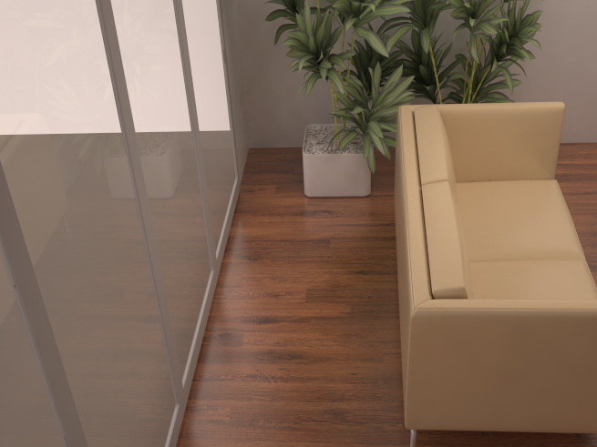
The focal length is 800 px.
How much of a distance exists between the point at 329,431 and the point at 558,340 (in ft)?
3.59

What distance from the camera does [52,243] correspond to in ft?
6.99

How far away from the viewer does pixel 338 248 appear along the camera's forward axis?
4.71 m

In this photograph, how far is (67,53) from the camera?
229cm

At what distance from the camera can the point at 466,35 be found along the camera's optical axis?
17.4 ft

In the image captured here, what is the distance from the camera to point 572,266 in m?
3.76

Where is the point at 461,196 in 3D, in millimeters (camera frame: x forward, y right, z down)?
(4357, 868, -141)

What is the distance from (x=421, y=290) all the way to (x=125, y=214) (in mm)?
1126

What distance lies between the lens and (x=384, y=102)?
190 inches

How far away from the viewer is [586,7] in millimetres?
5174

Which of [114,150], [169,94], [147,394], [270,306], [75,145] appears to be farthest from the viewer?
[270,306]

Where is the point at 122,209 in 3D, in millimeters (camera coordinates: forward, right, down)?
(2758, -604, -46)

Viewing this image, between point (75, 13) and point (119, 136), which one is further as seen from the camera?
point (119, 136)

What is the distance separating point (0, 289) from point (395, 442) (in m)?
2.11

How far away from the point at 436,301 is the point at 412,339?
168mm

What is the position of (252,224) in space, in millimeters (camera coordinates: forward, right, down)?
(4980, -282, 8)

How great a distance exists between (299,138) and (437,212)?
2.48 metres

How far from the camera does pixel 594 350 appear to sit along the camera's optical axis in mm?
2971

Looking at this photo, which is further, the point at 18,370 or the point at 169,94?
the point at 169,94

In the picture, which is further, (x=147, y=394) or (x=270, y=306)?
(x=270, y=306)

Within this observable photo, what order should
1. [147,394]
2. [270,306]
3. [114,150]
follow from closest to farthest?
[114,150], [147,394], [270,306]

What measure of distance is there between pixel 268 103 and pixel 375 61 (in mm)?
955

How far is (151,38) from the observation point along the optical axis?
3190 mm
